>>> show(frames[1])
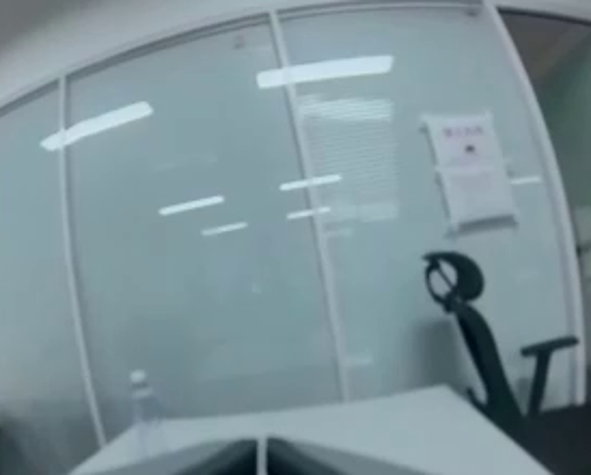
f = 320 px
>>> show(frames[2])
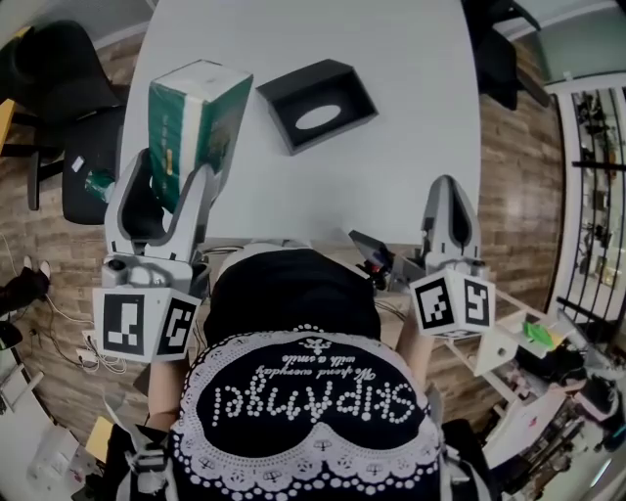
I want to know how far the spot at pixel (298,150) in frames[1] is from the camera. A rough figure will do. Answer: 1.3 metres.
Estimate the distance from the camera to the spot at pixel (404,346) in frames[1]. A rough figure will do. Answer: 1.2 metres.
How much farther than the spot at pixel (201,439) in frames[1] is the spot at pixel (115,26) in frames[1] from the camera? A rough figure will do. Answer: 0.7 metres.
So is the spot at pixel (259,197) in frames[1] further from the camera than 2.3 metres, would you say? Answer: No.
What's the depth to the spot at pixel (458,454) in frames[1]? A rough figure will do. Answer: 0.5 metres.
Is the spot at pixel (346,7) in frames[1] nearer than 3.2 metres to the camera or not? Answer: Yes.
